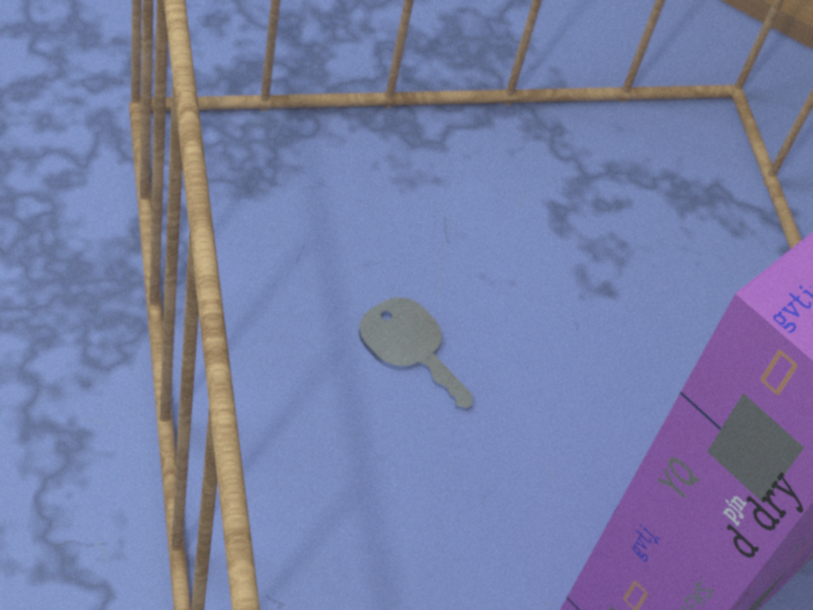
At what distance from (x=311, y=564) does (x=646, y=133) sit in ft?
0.764

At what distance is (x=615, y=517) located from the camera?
41.2 centimetres

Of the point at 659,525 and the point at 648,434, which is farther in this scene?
the point at 648,434

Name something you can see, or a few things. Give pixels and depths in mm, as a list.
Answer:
- key (410, 344): 525 mm

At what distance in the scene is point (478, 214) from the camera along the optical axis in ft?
1.859

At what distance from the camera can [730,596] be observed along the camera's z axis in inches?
15.34

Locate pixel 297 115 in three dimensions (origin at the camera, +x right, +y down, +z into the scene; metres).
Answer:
(-0.042, -0.072, 0.582)

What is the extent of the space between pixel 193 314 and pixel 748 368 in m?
0.129

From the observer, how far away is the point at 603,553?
0.426m

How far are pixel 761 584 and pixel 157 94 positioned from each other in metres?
0.216

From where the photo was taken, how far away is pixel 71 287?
52.1 centimetres

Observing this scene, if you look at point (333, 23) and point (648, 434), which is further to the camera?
point (333, 23)

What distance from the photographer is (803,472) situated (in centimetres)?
34.3

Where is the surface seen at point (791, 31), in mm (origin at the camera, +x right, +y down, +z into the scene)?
(162, -115, 645)

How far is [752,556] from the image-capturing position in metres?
0.374

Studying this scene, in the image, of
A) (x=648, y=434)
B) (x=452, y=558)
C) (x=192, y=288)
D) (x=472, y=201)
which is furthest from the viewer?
(x=472, y=201)

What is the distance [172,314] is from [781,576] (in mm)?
195

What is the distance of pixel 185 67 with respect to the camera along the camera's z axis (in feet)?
1.153
